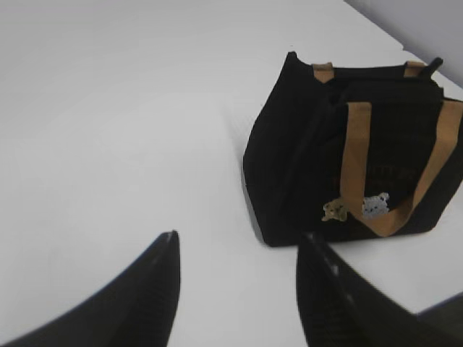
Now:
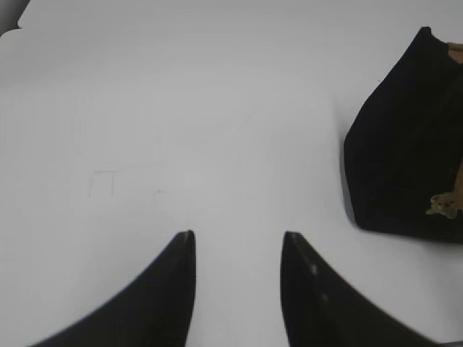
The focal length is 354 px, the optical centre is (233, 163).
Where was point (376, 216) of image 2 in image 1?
[280, 231]
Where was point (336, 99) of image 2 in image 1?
[229, 118]
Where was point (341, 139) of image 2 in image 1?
[239, 158]
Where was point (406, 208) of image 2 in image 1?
[304, 219]
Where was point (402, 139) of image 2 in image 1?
[290, 156]
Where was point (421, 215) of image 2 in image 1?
[318, 223]
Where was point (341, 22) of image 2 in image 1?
[223, 41]
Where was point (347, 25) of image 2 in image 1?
[229, 44]
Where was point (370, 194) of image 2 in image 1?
[272, 211]
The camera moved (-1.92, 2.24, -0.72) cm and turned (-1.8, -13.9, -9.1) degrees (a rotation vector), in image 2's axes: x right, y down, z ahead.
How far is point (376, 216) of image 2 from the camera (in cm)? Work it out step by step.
Same point in image 1: (280, 231)
Lens distortion: small
Without the rotation = (280, 231) rotated by (1.8, 13.9, 9.1) degrees = (360, 237)
Parallax in y = 237 - 216 = 21 px
Pixels from centre = 237 - 163 = 74 px
Depth = (focal length * move down - pixels from centre * move ahead) / parallax = (354 * 2.24 - 74 * (-0.72)) / 21 = (792.96 - (-53.28)) / 21 = 846.24 / 21 = 40.3 cm
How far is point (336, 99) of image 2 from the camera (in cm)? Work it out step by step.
Same point in image 1: (229, 118)
Lens distortion: small
Without the rotation = (229, 118) rotated by (1.8, 13.9, 9.1) degrees = (325, 112)
Parallax in y = 112 - 99 = 13 px
Pixels from centre = 112 - 163 = -51 px
Depth = (focal length * move down - pixels from centre * move ahead) / parallax = (354 * 2.24 - (-51) * (-0.72)) / 13 = (792.96 - 36.72) / 13 = 756.24 / 13 = 58.2 cm
